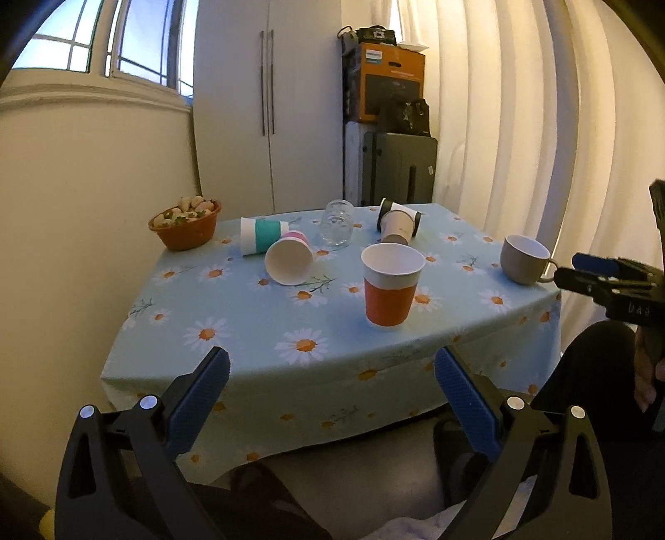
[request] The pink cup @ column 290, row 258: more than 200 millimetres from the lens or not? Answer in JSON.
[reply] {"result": true}
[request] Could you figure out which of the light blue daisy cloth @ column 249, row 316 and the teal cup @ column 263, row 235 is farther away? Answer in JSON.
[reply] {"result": "teal cup"}
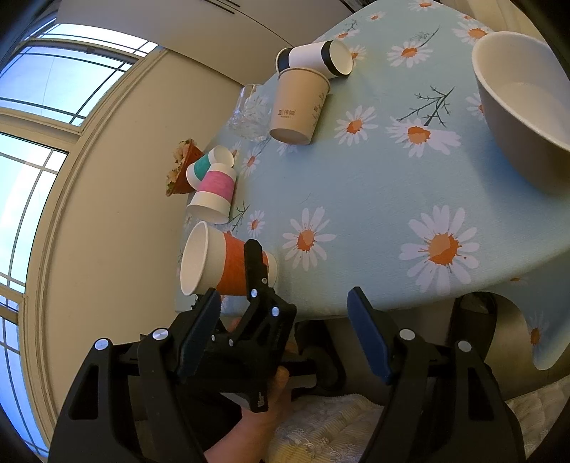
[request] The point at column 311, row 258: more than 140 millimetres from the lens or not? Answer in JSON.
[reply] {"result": true}
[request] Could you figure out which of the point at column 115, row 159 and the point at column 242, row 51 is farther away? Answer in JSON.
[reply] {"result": "point at column 242, row 51"}
